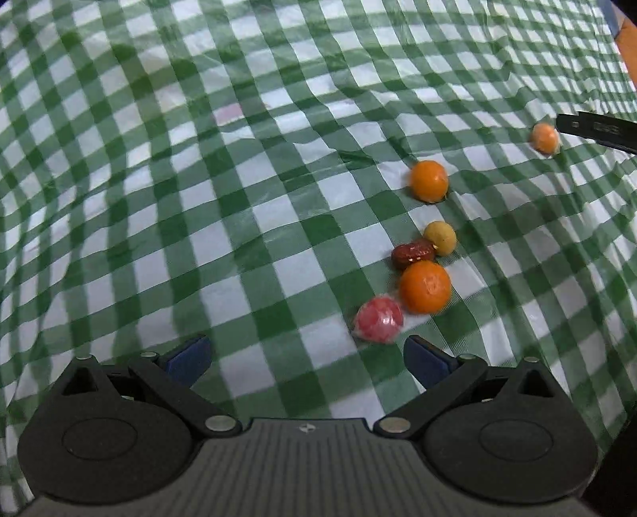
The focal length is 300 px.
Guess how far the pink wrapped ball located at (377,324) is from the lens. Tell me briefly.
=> Estimated at 18.1cm.
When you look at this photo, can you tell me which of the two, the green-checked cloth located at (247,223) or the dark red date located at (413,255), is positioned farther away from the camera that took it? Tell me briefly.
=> The green-checked cloth, it's more distant.
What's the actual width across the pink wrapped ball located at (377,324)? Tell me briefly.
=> I'd estimate 3.1cm.
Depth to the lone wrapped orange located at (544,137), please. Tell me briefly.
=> Estimated at 25.7cm.
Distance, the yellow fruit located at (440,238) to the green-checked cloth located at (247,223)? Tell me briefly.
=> My estimate is 15.6cm.
